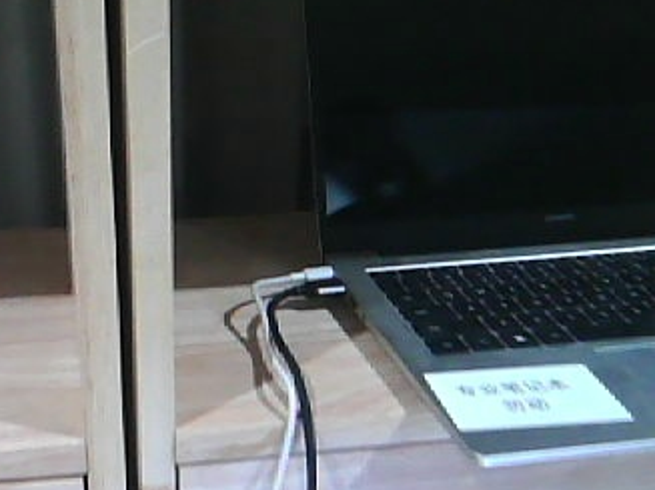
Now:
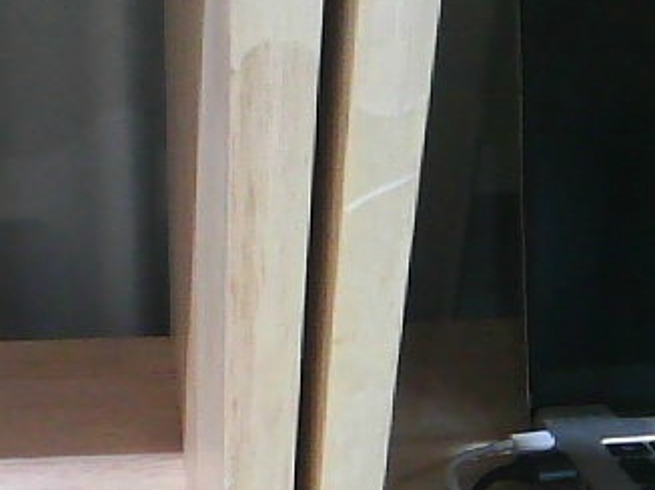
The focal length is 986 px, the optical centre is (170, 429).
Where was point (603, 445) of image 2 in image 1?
[366, 272]
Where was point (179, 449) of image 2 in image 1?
[69, 292]
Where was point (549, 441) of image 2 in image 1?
[330, 272]
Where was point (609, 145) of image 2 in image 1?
[369, 61]
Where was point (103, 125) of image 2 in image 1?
[7, 65]
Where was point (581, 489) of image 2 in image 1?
[346, 298]
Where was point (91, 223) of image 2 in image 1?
[1, 146]
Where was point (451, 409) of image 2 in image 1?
[272, 264]
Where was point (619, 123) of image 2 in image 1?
[375, 45]
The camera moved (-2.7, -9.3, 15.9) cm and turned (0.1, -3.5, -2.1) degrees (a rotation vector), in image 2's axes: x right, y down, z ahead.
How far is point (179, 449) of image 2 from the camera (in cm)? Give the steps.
Same point in image 1: (69, 292)
Lens distortion: small
Corrected for the turn = (69, 292) rotated by (-0.1, 3.5, 2.1) degrees = (135, 292)
Parallax in y = 292 − 449 = -157 px
Pixels from centre = 292 − 429 = -137 px
Depth = (focal length × move down − pixels from centre × move ahead) ÷ parallax = (986 × (-9.3) − (-137) × 15.9) ÷ (-157) = (-9169.8 − (-2178.3)) ÷ (-157) = -6991.5 ÷ (-157) = 44.5 cm
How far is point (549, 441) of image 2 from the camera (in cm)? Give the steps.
Same point in image 1: (330, 272)
Lens distortion: small
Corrected for the turn = (330, 272) rotated by (-0.1, 3.5, 2.1) degrees = (398, 279)
Parallax in y = 279 − 441 = -162 px
Pixels from centre = 279 − 429 = -150 px
Depth = (focal length × move down − pixels from centre × move ahead) ÷ parallax = (986 × (-9.3) − (-150) × 15.9) ÷ (-162) = (-9169.8 − (-2385)) ÷ (-162) = -6784.8 ÷ (-162) = 41.9 cm
